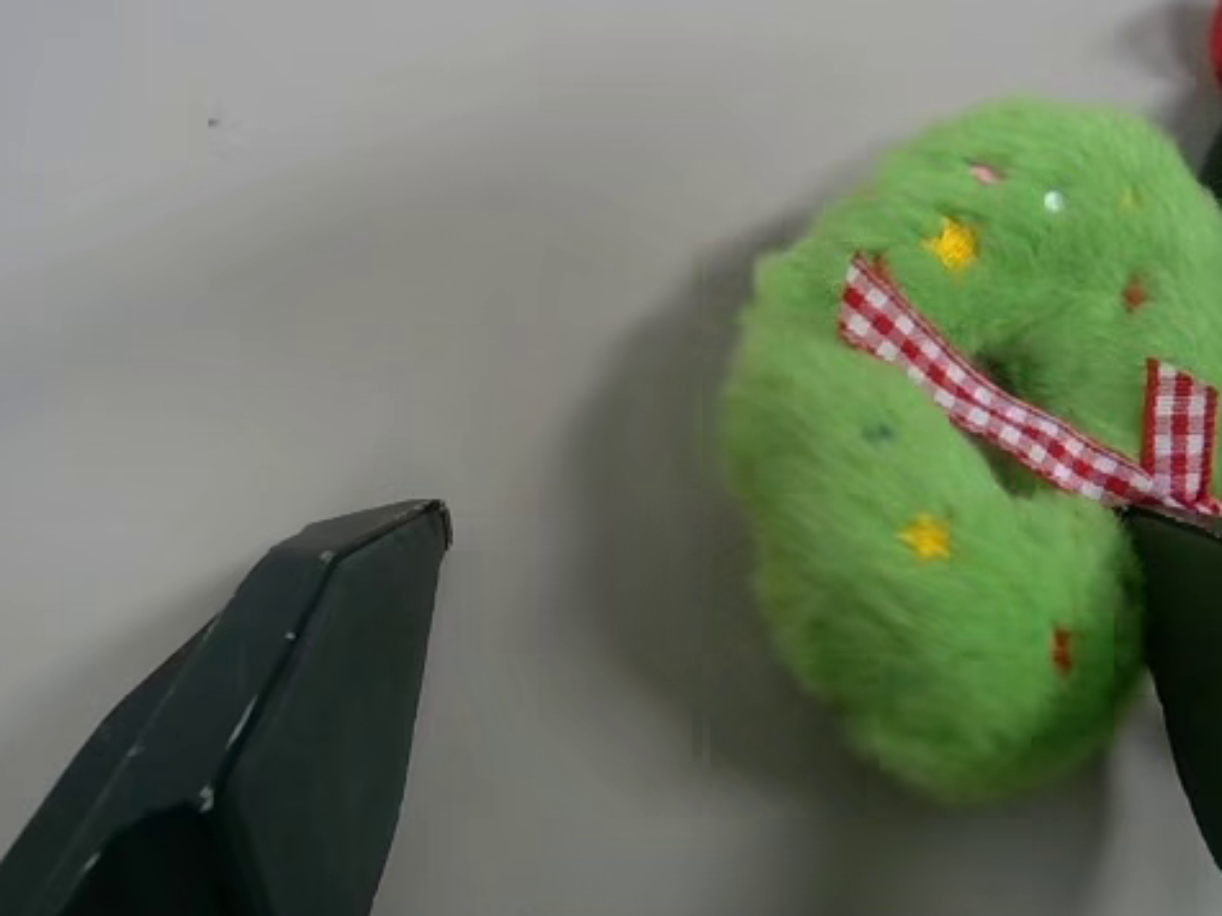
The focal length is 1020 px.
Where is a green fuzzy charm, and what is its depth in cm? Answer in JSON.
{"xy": [950, 595], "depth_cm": 8.8}
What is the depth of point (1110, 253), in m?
0.108
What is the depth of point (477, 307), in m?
0.117
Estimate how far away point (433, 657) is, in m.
0.102
